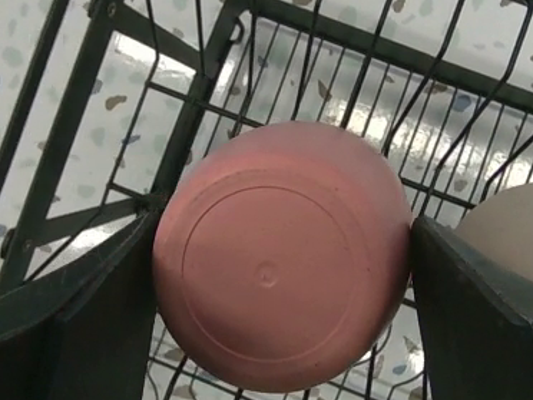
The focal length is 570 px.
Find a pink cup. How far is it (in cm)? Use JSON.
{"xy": [282, 241], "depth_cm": 11.9}
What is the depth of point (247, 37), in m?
0.450
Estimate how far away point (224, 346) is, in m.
0.123
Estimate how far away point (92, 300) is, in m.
0.092
